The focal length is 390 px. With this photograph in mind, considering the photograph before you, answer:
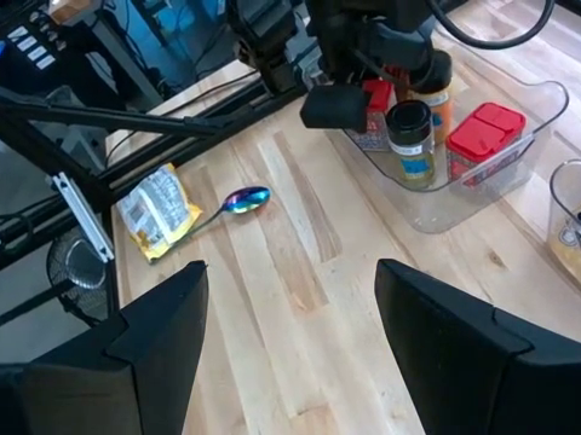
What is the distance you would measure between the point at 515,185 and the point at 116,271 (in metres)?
0.532

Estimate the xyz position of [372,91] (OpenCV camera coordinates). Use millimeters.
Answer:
(90, -141, 445)

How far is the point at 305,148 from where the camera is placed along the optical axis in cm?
57.4

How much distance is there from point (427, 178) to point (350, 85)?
0.472 ft

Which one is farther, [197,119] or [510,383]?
[197,119]

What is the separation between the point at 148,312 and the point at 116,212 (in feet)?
2.075

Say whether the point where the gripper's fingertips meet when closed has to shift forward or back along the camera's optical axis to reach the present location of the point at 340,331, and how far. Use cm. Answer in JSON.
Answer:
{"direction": "forward", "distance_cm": 31.7}

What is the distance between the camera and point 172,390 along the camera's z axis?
0.078m

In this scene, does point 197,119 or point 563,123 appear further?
point 197,119

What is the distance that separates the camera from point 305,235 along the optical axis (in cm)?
50.1

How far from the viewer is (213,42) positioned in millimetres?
2317

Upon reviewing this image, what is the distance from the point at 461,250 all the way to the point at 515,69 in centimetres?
26.5

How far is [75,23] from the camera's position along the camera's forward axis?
136.0 cm

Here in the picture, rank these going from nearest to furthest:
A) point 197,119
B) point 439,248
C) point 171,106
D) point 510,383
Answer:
point 510,383, point 439,248, point 197,119, point 171,106

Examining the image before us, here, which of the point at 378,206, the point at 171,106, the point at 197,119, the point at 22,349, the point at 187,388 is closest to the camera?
the point at 187,388

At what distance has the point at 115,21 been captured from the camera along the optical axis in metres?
1.496

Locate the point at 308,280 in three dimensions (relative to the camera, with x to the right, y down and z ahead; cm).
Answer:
(2.0, 7.5, 46.9)

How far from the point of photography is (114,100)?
177.1cm

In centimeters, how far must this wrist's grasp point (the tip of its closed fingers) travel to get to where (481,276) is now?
35.5

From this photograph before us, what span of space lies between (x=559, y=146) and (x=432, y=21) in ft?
0.675

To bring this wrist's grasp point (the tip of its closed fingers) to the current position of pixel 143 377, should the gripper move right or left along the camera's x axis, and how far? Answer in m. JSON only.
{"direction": "left", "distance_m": 0.027}

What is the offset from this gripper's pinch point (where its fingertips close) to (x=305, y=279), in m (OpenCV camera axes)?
(0.014, 0.056, 0.360)

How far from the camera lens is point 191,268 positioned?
101mm

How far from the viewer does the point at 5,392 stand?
34mm

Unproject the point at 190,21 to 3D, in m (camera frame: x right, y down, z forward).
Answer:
(-0.660, -1.297, 2.542)

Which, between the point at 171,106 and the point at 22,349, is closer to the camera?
the point at 171,106

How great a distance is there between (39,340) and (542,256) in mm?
1911
